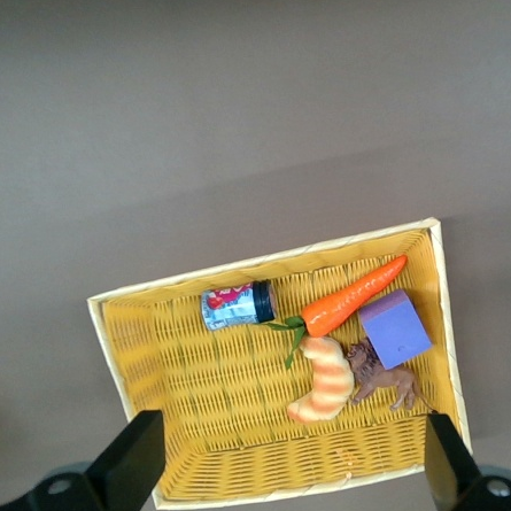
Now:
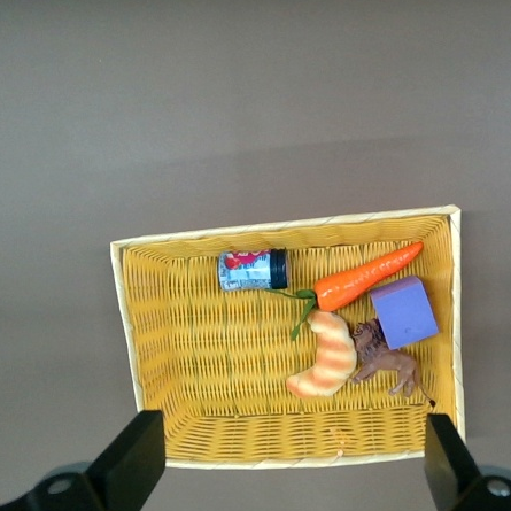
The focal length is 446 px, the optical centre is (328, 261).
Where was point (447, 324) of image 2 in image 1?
[439, 336]
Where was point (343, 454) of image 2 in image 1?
[352, 475]
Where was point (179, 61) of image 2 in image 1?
[132, 100]
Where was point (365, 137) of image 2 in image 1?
[335, 154]
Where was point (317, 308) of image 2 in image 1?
[308, 335]
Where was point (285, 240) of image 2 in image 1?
[266, 272]
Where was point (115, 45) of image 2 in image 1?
[63, 91]
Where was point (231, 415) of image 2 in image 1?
[236, 447]
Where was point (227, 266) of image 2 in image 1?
[211, 307]
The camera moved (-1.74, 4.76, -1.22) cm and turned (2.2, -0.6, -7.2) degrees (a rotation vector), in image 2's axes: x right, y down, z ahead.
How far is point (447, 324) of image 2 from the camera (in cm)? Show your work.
Same point in image 1: (439, 336)
Lens distortion: small
Without the rotation = (439, 336) rotated by (-2.2, 0.6, 7.2) degrees = (433, 368)
Shift in y = 368 − 324 = 44 px
Pixels from centre = 368 − 261 = 107 px
Depth = (focal length × move down − pixels from centre × move ahead) / shift = (446 × 4.76 − 107 × (-1.22)) / 44 = (2122.96 − (-130.54)) / 44 = 2253.5 / 44 = 51.2 cm
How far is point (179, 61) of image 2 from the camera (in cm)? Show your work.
Same point in image 1: (132, 100)
Lens distortion: small
Without the rotation = (132, 100) rotated by (-2.2, 0.6, 7.2) degrees = (160, 97)
Shift in y = 97 − 61 = 36 px
Pixels from centre = 97 − 261 = -164 px
Depth = (focal length × move down − pixels from centre × move ahead) / shift = (446 × 4.76 − (-164) × (-1.22)) / 36 = (2122.96 − 200.08) / 36 = 1922.88 / 36 = 53.4 cm
